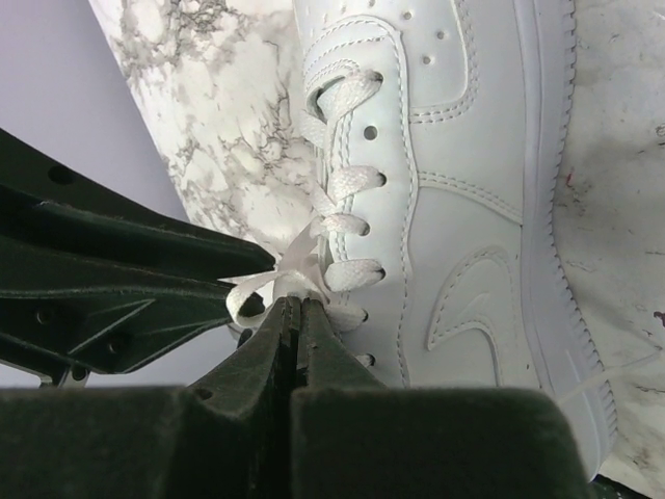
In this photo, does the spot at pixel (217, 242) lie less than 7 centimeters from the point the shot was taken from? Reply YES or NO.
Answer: NO
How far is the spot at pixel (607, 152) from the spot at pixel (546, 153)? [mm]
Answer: Best guess: 22 millimeters.
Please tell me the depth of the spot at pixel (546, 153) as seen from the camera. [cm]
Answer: The depth is 14.7 centimeters.
